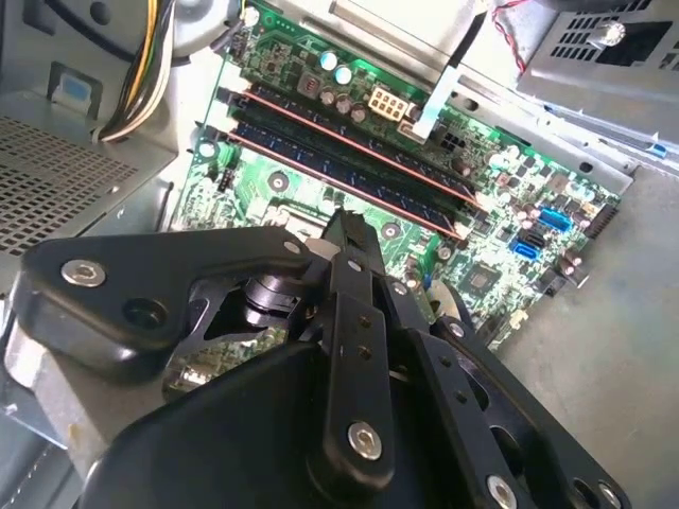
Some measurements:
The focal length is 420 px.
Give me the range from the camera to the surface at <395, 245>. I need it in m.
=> Looking through the camera, the surface at <395, 245> is about 0.268 metres away.
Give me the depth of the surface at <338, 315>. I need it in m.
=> The z-distance from the camera to the surface at <338, 315> is 0.090 metres.
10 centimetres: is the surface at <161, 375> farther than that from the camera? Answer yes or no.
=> no
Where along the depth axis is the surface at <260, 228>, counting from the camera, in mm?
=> From where the picture was taken, the surface at <260, 228> is about 112 millimetres away.
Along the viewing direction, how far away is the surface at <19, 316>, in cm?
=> The estimated depth of the surface at <19, 316> from the camera is 6.5 centimetres.
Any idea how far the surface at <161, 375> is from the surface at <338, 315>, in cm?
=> distance from the surface at <161, 375> to the surface at <338, 315> is roughly 3.6 centimetres
